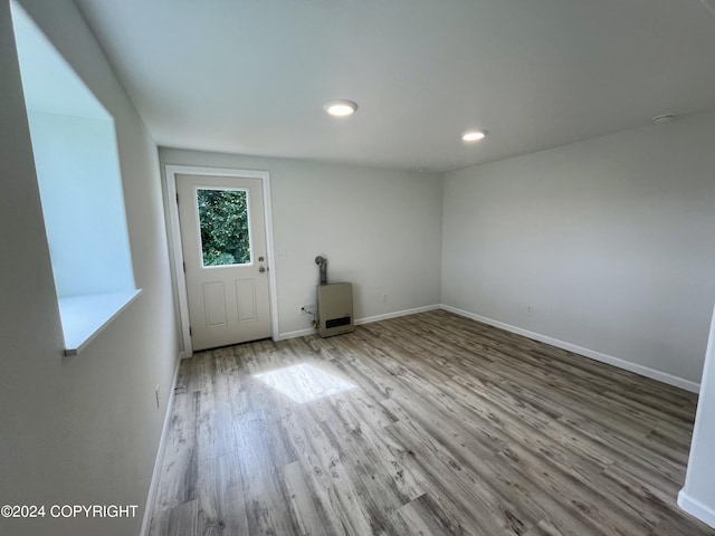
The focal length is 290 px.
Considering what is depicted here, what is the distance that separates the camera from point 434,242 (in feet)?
15.9

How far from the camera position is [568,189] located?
125 inches

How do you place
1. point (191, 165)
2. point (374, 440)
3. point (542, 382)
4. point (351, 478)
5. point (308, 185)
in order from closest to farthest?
point (351, 478)
point (374, 440)
point (542, 382)
point (191, 165)
point (308, 185)

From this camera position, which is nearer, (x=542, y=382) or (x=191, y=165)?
(x=542, y=382)

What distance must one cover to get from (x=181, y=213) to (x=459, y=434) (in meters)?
3.34

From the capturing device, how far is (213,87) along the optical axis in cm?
173

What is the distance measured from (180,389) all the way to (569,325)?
4041mm

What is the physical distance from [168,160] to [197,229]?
747 millimetres

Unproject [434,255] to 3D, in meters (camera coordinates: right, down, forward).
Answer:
(1.28, -0.22, 4.89)

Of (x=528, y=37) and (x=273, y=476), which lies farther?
(x=273, y=476)

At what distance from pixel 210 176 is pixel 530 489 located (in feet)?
12.4

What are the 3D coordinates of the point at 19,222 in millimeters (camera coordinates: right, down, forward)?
(-755, -101, 651)

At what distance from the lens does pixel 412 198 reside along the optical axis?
4.54m

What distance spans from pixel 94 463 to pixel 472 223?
4.46 m

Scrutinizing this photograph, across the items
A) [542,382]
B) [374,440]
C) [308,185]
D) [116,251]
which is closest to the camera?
[116,251]

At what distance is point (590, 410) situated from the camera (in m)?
2.25

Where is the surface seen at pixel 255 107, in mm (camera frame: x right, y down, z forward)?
(-704, -1104, 2006)

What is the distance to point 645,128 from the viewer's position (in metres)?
2.57

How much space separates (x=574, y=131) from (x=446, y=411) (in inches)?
107

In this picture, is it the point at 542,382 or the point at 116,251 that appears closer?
the point at 116,251

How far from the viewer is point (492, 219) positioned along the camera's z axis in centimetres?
404

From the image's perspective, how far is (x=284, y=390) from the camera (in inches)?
102

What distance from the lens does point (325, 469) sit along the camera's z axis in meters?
1.74
